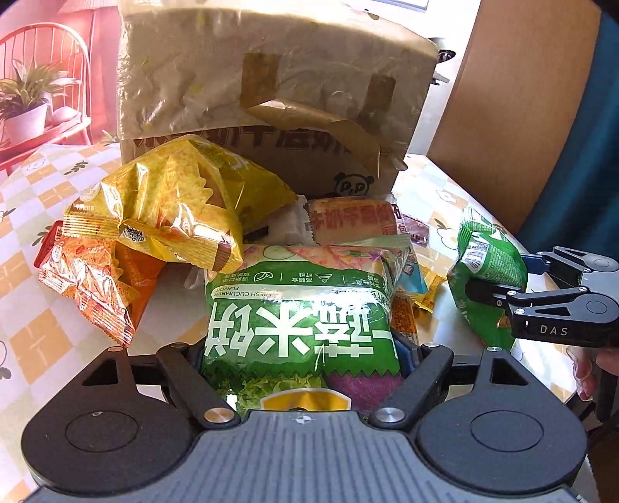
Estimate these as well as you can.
the point at (100, 336) vs the point at (356, 54) nearer: The point at (100, 336).
big cardboard box pixel: (270, 97)
